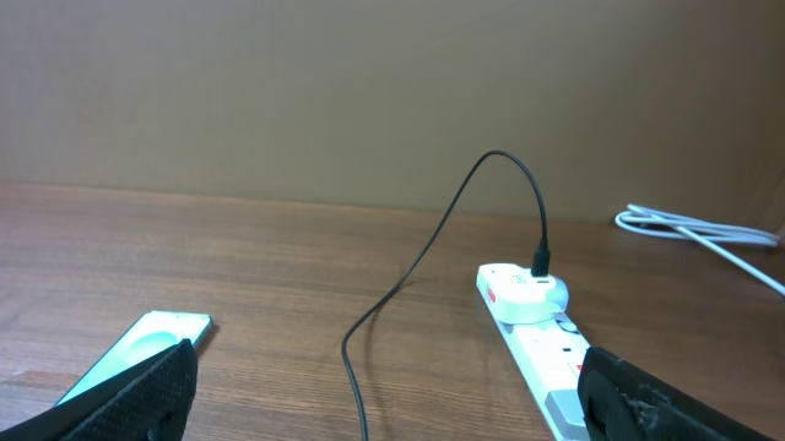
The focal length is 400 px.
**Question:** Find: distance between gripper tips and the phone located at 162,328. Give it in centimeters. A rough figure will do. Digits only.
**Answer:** 34

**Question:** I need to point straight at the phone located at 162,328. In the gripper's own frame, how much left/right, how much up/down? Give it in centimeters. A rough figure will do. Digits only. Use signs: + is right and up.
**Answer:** (-21, -17)

